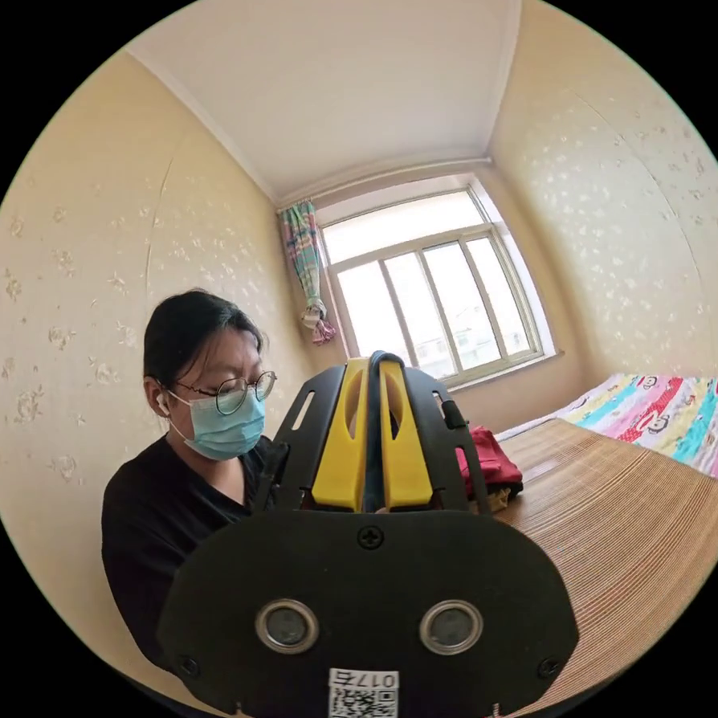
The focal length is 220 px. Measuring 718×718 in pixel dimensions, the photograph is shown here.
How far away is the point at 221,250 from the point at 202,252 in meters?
0.16

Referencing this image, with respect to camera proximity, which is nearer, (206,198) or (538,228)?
(206,198)

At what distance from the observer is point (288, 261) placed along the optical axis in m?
1.90

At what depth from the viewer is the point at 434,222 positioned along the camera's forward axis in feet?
6.40

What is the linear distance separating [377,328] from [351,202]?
52.02 inches

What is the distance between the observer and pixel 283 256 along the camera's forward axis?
186.2 centimetres

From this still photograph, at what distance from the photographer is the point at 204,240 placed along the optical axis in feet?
3.09

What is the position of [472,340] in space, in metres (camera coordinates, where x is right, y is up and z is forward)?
(0.986, 0.162, 1.799)

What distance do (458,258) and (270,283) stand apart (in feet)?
5.49

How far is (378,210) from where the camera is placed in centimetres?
206.1

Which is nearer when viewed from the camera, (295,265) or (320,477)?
(320,477)

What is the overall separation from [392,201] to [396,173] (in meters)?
0.30

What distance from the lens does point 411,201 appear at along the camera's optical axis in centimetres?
200.8

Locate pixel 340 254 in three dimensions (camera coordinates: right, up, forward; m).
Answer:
(-0.195, 1.044, 2.110)

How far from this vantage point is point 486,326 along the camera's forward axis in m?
1.79

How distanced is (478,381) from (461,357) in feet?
0.92

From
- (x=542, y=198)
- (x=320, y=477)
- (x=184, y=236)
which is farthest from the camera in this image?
(x=542, y=198)

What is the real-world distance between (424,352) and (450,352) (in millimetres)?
230

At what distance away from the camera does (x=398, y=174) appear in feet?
5.83

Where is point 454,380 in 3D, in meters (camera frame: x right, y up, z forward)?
(0.795, -0.174, 1.753)

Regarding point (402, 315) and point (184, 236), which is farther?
point (402, 315)

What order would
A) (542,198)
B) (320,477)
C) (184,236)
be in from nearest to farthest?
(320,477) < (184,236) < (542,198)

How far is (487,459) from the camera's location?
653 mm
